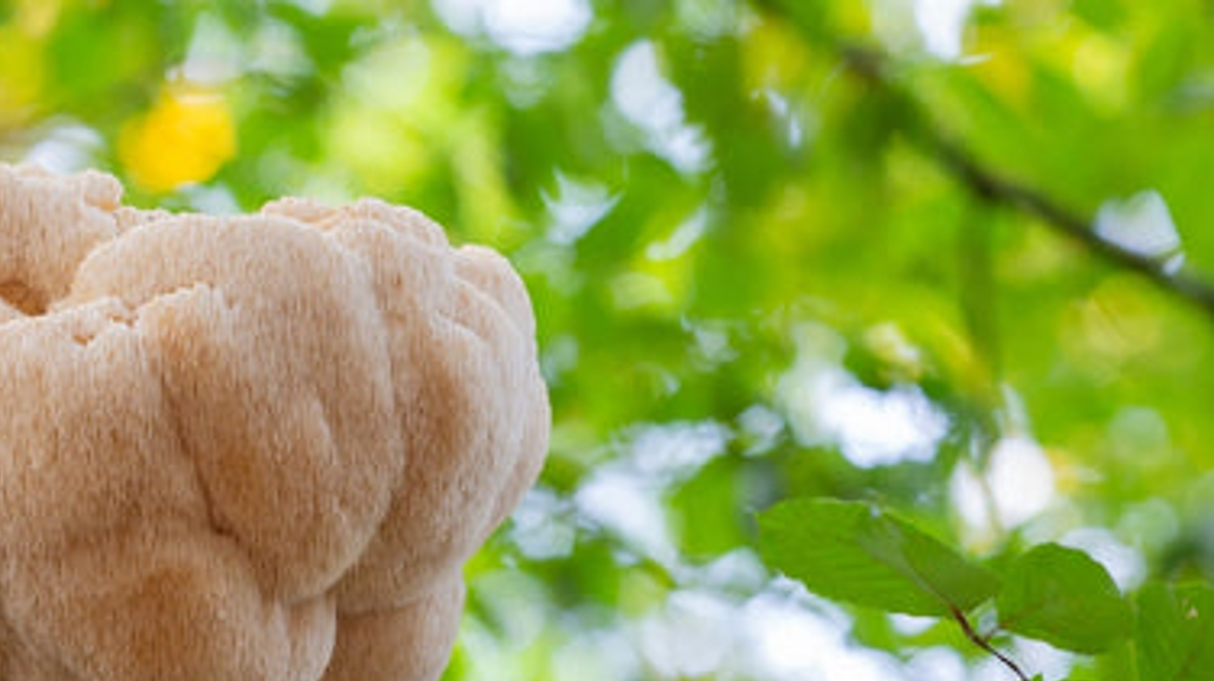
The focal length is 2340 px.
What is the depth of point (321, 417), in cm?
63.9
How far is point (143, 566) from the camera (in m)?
0.637
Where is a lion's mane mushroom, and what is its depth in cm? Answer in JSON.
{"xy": [156, 447], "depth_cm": 62.9}
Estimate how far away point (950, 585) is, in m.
0.701
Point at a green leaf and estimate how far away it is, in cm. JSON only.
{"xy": [870, 559], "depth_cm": 71.0}
